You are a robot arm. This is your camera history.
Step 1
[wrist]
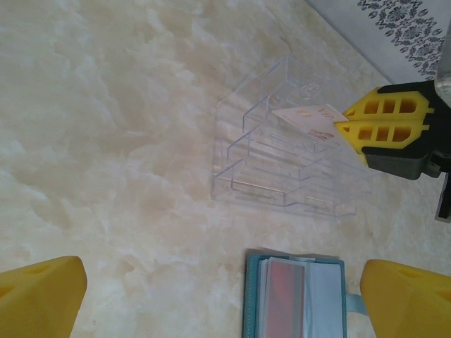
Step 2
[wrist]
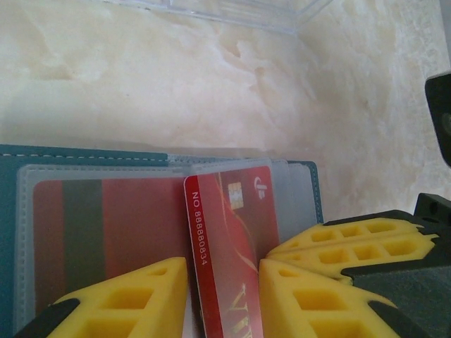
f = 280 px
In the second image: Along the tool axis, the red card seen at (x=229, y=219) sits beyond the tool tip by 2.4 centimetres.
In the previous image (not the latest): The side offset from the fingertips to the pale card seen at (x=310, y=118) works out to 6.9 centimetres right.
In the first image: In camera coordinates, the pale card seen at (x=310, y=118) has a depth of 21.8 centimetres.
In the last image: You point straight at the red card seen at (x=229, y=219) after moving 0.2 centimetres right and 0.5 centimetres up.
